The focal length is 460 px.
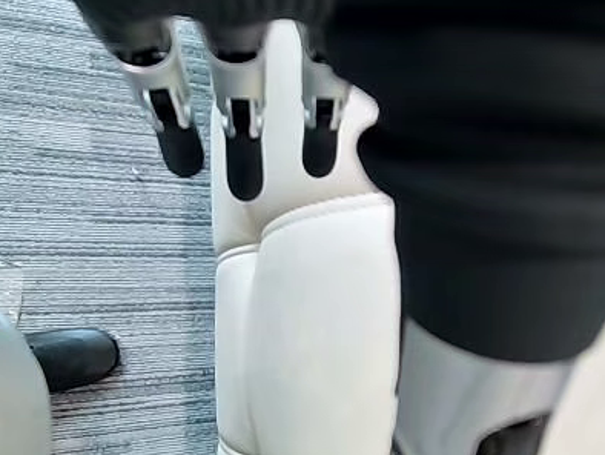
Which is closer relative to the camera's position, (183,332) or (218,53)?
(218,53)

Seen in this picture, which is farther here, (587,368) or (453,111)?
(587,368)

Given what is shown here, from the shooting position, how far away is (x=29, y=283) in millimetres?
546

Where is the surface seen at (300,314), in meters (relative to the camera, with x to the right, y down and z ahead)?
(-0.002, 0.060, 0.319)

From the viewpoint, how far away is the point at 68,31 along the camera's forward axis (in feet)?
2.098

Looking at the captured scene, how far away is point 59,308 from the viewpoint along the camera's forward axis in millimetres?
551

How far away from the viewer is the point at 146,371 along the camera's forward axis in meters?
0.573

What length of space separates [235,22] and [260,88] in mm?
88

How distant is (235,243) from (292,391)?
19.8cm

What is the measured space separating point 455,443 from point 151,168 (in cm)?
62.1

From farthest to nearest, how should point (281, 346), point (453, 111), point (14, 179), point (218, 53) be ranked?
point (14, 179) > point (281, 346) > point (218, 53) > point (453, 111)

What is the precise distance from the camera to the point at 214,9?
74mm

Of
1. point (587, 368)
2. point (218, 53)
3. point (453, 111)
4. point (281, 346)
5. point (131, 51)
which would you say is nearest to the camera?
point (453, 111)

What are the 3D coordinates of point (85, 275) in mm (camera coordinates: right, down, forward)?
(-271, 60, 572)

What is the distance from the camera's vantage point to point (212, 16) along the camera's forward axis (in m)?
0.076

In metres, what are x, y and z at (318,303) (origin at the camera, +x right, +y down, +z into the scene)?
(0.011, 0.050, 0.306)

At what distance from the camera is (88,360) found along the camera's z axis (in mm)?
538

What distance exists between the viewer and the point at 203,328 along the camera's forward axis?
0.613 meters

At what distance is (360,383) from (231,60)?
199mm

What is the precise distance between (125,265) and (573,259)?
0.598 metres

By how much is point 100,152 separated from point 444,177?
0.630 metres

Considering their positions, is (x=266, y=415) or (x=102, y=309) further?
(x=102, y=309)

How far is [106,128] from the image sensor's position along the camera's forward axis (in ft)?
2.050
